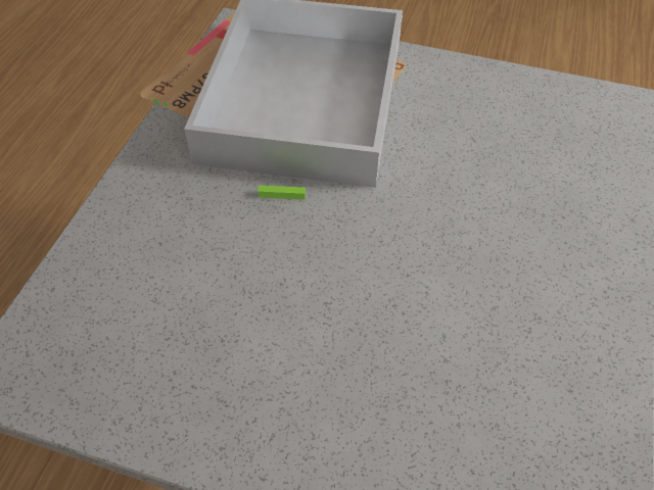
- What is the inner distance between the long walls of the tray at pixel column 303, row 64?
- 9.3 inches.
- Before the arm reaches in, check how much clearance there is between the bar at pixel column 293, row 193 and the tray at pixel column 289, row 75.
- 1.0 inches.
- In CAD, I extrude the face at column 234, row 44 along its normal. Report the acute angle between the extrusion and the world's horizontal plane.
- 0°.
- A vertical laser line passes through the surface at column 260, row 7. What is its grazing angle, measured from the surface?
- 0°.
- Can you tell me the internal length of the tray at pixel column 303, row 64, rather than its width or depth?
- 11.7 inches.
